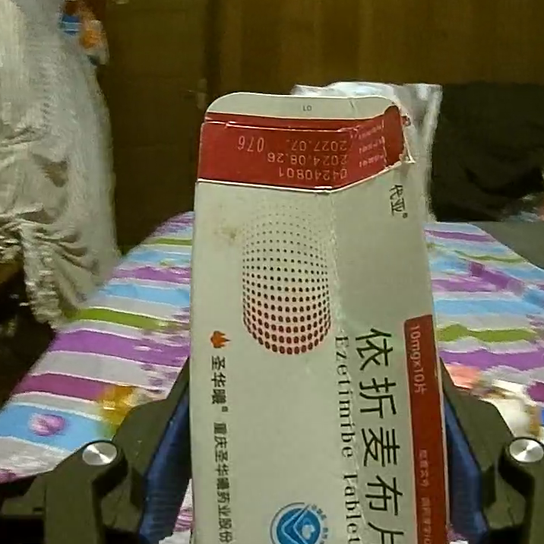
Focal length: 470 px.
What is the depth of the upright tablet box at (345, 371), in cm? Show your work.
Actual size ≈ 5.3 cm
Edge pixels: (190, 373), (440, 371)
Size in pixels = √((440 - 190)² + (373 - 371)²) = 250 px
Distance = focal length × actual size / size in pixels = 470 × 5.3 / 250 = 10.0 cm
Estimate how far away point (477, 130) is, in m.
1.91
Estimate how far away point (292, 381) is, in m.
0.10
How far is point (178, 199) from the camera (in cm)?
273.5
